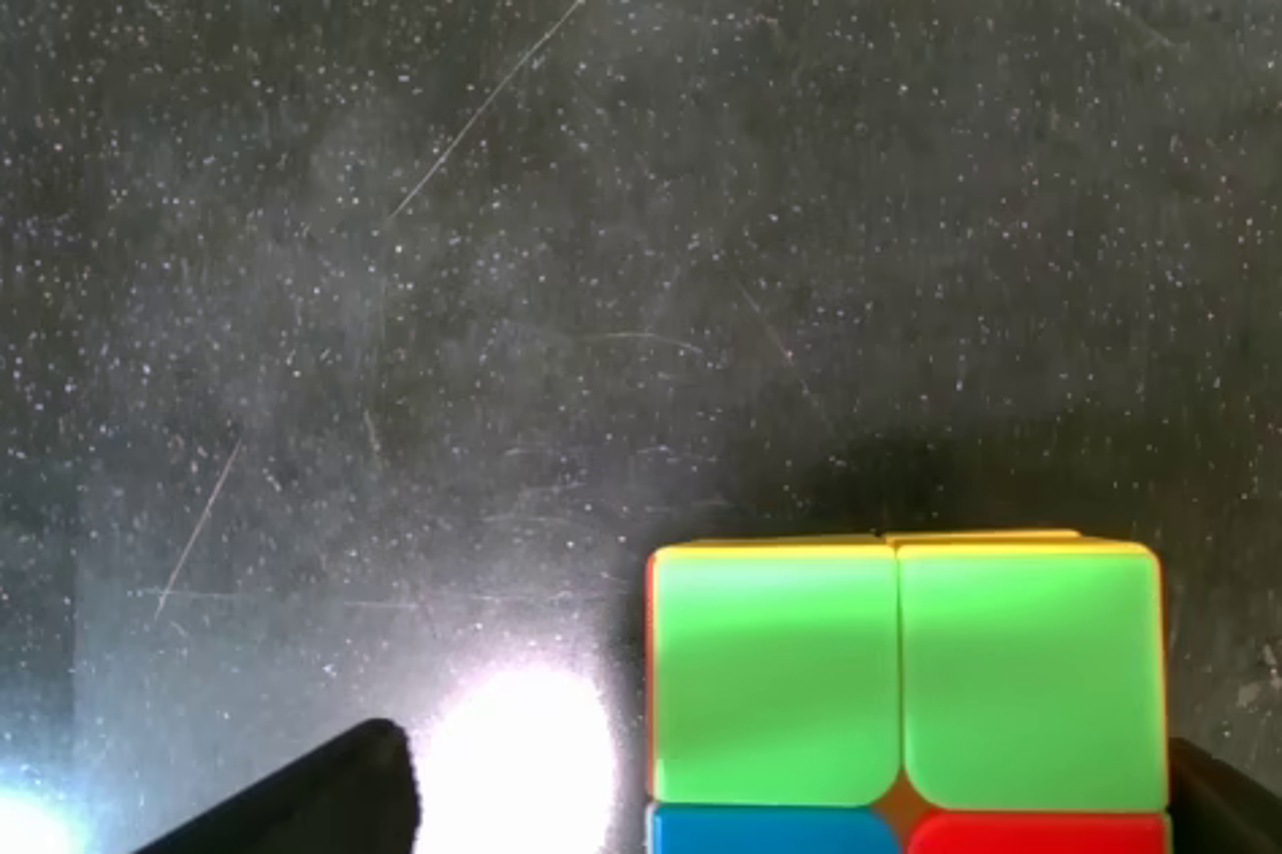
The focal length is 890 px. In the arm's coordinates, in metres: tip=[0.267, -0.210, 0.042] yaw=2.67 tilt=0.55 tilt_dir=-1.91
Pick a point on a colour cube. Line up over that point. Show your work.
Colour cube: pixel (906, 776)
Where the gripper would land: (776, 747)
Error right in the image: about 0.013 m
Error up in the image: about 0.001 m
Image right, in the arm's axes = (cos(yaw), sin(yaw)) = (cos(2.67), sin(2.67)) = (-0.891, 0.454)
Image up, in the arm's axes = (-sin(yaw), cos(yaw)) = (-0.454, -0.891)
Move = error right * image right + error up * image up = 0.013 * (-0.891, 0.454) + 0.001 * (-0.454, -0.891) = (-0.012, 0.005) m
Goal = tip + move = (0.267, -0.210) + (-0.012, 0.005) = (0.255, -0.205) m
Distance to move = sqrt((-0.012)^2 + 0.005^2) = 0.013 m
Lined up before the move (within 0.02 m)? 0.013 < 0.02, so yes
